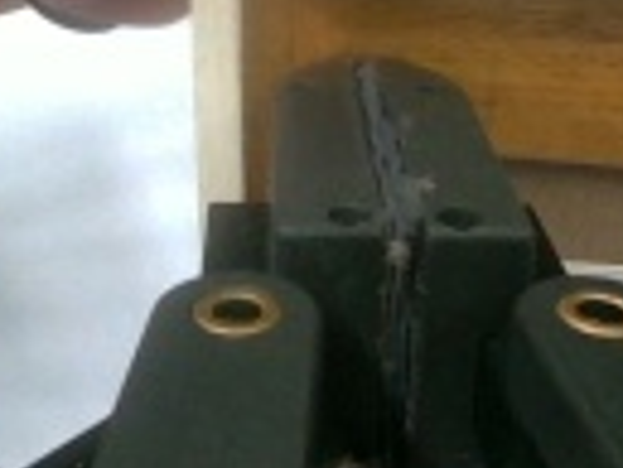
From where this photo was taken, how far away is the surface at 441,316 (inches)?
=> 3.1
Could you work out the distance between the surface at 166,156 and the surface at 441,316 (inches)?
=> 10.0
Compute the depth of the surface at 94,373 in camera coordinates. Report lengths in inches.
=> 11.1
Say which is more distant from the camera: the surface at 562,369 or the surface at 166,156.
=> surface at 166,156
